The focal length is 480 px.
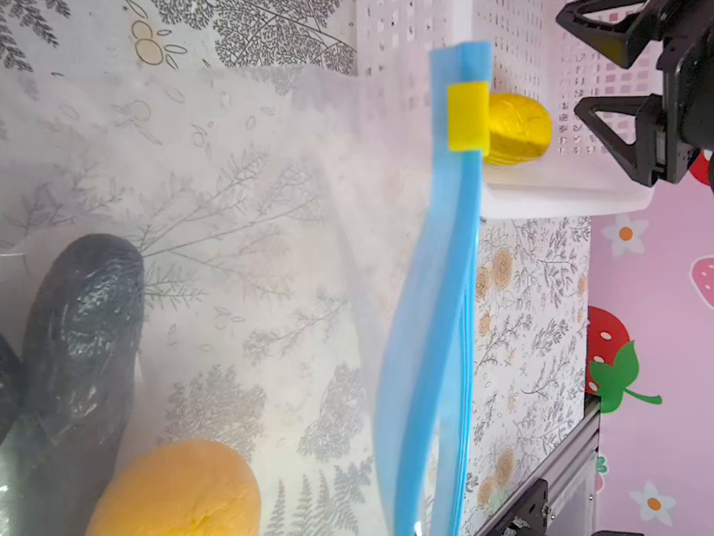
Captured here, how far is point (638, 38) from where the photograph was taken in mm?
267

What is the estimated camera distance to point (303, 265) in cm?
28.9

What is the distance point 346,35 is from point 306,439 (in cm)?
23.2

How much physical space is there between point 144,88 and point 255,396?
0.497 feet

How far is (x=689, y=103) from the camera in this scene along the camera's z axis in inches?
10.81

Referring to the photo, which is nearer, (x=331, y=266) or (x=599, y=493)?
(x=331, y=266)

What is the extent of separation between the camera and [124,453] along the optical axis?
225 millimetres

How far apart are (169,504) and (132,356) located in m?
0.063

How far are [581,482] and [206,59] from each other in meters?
0.691

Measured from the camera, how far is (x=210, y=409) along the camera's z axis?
254mm

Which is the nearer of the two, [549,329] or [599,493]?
[549,329]

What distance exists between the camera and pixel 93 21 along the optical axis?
208 millimetres

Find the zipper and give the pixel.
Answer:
[451, 283]

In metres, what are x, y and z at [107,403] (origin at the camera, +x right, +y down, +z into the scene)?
(-0.105, 0.055, 0.217)

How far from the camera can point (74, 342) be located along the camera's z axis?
0.644ft

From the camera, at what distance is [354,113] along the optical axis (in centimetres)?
31.0

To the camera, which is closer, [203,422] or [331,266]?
[203,422]

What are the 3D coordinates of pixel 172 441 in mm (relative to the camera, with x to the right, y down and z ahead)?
(-87, 79, 241)
